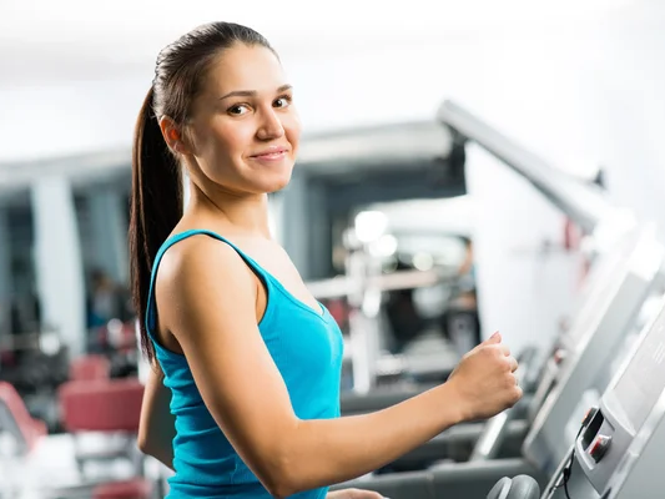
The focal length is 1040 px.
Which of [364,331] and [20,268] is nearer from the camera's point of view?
[364,331]

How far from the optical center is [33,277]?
13.7 m

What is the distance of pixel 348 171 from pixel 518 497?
13098 millimetres

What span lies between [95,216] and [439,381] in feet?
27.4

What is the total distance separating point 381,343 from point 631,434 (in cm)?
1010

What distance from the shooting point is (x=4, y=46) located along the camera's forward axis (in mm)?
6831

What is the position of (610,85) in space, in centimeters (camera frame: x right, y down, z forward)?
(195, -115, 725)

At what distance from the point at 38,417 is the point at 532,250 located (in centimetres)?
487

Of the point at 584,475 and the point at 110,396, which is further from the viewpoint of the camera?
the point at 110,396

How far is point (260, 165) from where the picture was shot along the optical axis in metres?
1.06

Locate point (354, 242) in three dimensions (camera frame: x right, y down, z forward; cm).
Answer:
(20, -6, 931)

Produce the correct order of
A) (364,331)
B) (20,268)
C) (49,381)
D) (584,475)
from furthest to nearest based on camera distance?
(20,268)
(49,381)
(364,331)
(584,475)

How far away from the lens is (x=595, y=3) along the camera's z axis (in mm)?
6852

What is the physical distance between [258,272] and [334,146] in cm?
714

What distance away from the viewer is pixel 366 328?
7752 millimetres

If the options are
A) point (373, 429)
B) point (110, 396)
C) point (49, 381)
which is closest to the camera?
point (373, 429)

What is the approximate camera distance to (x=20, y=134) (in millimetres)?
8102

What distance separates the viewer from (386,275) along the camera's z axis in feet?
42.9

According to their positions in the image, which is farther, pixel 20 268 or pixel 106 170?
pixel 20 268

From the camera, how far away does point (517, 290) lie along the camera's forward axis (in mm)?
7366

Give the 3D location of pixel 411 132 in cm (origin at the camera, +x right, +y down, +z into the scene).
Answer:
(59, -87, 775)

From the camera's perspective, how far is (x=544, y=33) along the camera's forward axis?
740 centimetres

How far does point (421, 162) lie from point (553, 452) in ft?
37.5
